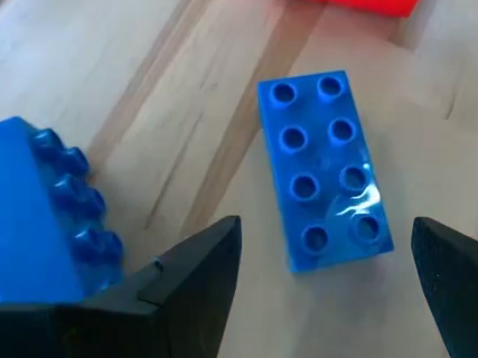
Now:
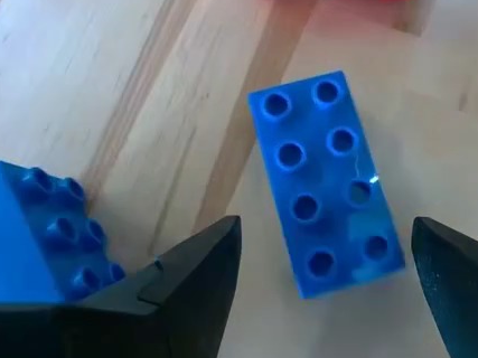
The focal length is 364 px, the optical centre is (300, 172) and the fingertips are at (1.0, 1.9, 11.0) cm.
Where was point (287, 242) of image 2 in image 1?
[284, 218]
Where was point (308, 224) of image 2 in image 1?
[306, 202]
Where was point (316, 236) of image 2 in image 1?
[312, 214]
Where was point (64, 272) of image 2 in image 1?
[69, 227]
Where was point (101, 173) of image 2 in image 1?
[105, 149]
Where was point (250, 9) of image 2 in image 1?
[262, 12]
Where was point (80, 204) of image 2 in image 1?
[83, 173]
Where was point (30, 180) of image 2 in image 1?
[45, 138]
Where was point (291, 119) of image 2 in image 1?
[297, 107]
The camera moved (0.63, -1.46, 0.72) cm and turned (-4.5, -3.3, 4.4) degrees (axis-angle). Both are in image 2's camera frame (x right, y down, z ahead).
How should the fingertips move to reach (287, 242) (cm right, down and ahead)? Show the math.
Match in image 1: (284, 218)
Lens distortion: small
Without the rotation = (284, 218) rotated by (4.5, 3.3, -4.4) degrees = (307, 189)
Shift in y = 189 - 242 = -53 px
Pixels from centre = 189 - 172 = 17 px
Depth = (focal length * move down - pixels from centre * move ahead) / shift = (364 * (-1.46) - 17 * 0.72) / (-53) = (-531.44 - 12.24) / (-53) = -543.68 / (-53) = 10.3 cm
Right of the camera = (x - centre x) * depth / focal length = (287 - 300) * 10.3 / 364 = -0.4 cm
Down from the camera = (y - centre y) * depth / focal length = (242 - 172) * 10.3 / 364 = 2.0 cm
Offset = (right, down, depth) - fingertips = (-0.4, 2.0, 10.3) - (1.0, 1.9, 11.0) = (-1.4, 0.1, -0.7) cm
Between the fingers? yes
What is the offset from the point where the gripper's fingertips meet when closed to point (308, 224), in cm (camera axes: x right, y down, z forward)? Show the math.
Match in image 1: (306, 202)
Lens distortion: small
Without the rotation = (306, 202) rotated by (4.5, 3.3, -4.4) degrees = (328, 172)
Shift in y = 172 - 224 = -52 px
Pixels from centre = 172 - 172 = 0 px
Depth = (focal length * move down - pixels from centre * move ahead) / shift = (364 * (-1.46) - 0 * 0.72) / (-52) = (-531.44 - 0) / (-52) = -531.44 / (-52) = 10.2 cm
Right of the camera = (x - centre x) * depth / focal length = (308 - 300) * 10.2 / 364 = 0.2 cm
Down from the camera = (y - centre y) * depth / focal length = (224 - 172) * 10.2 / 364 = 1.5 cm
Offset = (right, down, depth) - fingertips = (0.2, 1.5, 10.2) - (1.0, 1.9, 11.0) = (-0.8, -0.4, -0.8) cm
Between the fingers? yes
